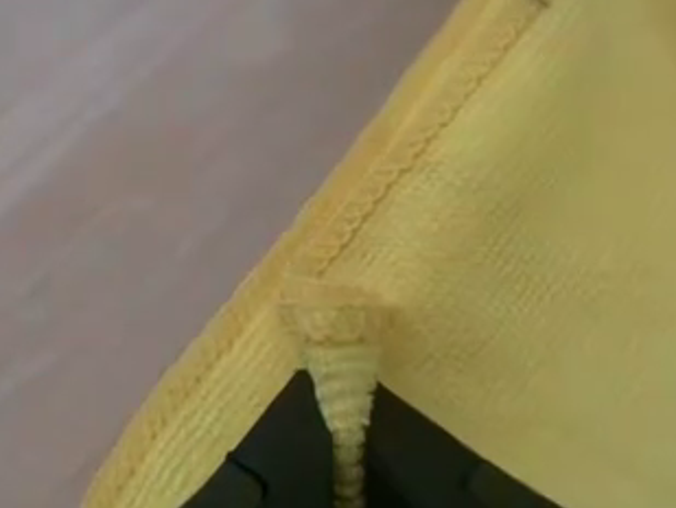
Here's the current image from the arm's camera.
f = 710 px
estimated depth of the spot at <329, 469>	74 millimeters
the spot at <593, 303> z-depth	129 millimeters
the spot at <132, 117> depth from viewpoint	175 millimeters
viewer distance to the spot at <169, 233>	157 millimeters
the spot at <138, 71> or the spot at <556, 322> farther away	the spot at <138, 71>
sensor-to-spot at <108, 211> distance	161 millimeters
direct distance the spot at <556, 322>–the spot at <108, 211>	100 millimeters
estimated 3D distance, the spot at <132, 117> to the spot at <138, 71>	16 millimeters
